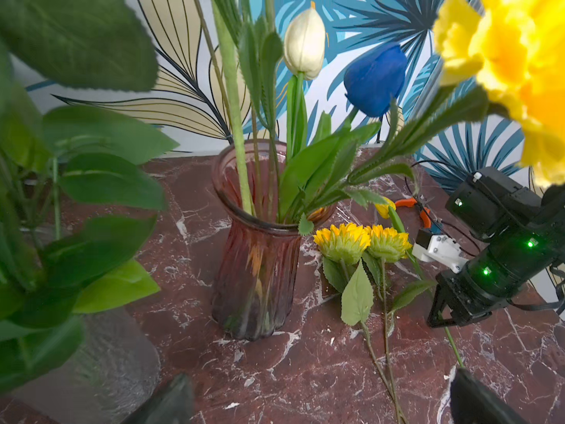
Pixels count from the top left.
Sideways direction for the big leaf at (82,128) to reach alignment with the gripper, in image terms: right.
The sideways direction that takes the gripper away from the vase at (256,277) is right.
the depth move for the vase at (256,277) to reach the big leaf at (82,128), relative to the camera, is closer
